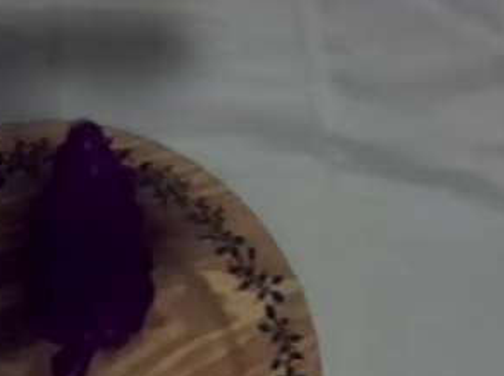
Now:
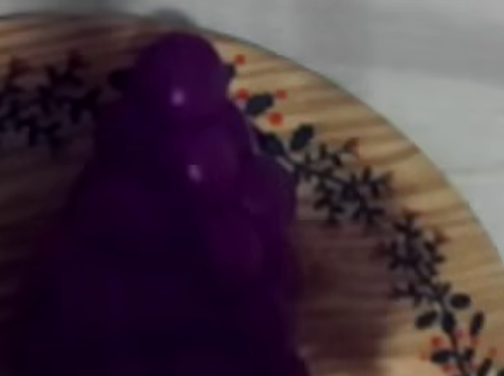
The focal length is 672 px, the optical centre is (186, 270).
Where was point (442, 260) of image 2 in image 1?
[224, 219]
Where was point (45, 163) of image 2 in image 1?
[34, 184]
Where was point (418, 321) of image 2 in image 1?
[217, 251]
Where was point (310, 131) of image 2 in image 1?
[148, 164]
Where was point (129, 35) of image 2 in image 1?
[66, 129]
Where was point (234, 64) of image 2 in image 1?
[111, 138]
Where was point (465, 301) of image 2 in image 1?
[241, 240]
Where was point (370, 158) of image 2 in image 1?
[178, 173]
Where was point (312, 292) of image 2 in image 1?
[158, 238]
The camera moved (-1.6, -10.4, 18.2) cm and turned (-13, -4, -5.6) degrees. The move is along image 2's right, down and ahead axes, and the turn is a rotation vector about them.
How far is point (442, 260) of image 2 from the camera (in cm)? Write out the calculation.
In image 1: (224, 219)
Lens distortion: too large to triangulate
Estimated depth ≈ 17.1 cm
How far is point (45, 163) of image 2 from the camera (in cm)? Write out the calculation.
In image 1: (34, 184)
Lens distortion: small
With the camera's turn undone = (34, 184) rotated by (13, 4, 5.6) degrees = (92, 11)
Disparity in y = 11 - 163 = -152 px
Pixels from centre = 11 - 270 = -259 px
Depth = (focal length × move down - pixels from centre × move ahead) / disparity = (672 × (-10.4) - (-259) × 18.2) / (-152) = (-6988.8 - (-4713.8)) / (-152) = -2275 / (-152) = 15.0 cm
